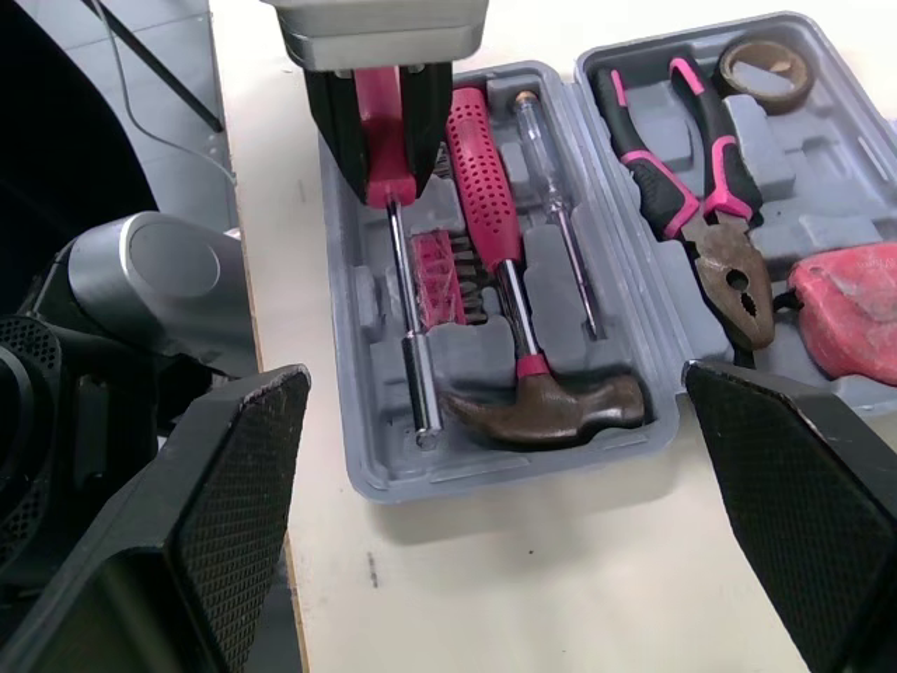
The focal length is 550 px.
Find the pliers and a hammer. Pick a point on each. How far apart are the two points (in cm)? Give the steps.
Pliers: at (726, 262), depth ~ 22.1 cm
Hammer: at (547, 417), depth ~ 20.1 cm
Difference across the image ~ 9.7 cm
Depth difference = 22.1 - 20.1 = 2.0 cm
Distance = sqrt(difference across the image**2 + depth difference**2) = sqrt(9.7**2 + 2.0**2) = 9.9 cm
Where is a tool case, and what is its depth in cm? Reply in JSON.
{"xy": [820, 160], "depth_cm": 24.5}
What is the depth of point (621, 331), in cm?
21.4
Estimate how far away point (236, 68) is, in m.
0.33
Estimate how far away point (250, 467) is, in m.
0.07
